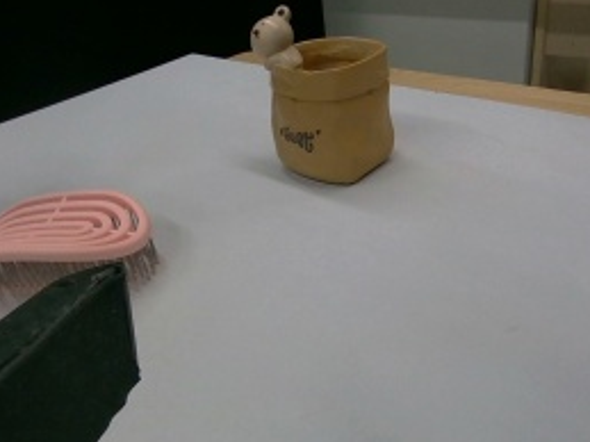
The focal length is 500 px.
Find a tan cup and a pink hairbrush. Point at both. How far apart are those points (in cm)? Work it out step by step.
Tan cup: pixel (331, 126), depth ~ 30.2 cm
Pink hairbrush: pixel (67, 231), depth ~ 26.6 cm
Difference in the image plane ~ 15.7 cm
Depth difference = 30.2 - 26.6 = 3.6 cm
Distance = sqrt(difference in the image plane**2 + depth difference**2) = sqrt(15.7**2 + 3.6**2) = 16.1 cm
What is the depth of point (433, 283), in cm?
23.9
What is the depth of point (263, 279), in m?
0.260
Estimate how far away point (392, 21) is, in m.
1.573
